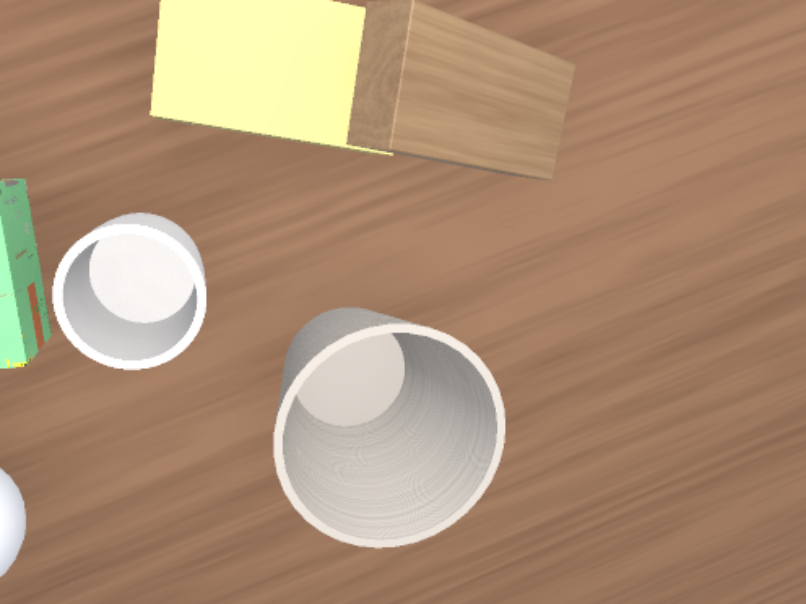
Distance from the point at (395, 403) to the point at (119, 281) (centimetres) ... 12.6
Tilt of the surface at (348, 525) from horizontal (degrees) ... 81
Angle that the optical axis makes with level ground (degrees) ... 72
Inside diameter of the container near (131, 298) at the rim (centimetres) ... 4.3
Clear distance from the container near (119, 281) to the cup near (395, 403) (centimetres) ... 3.4
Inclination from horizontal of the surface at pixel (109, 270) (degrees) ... 0
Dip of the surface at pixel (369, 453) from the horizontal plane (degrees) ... 82
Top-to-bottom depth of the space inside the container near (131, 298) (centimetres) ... 5.4
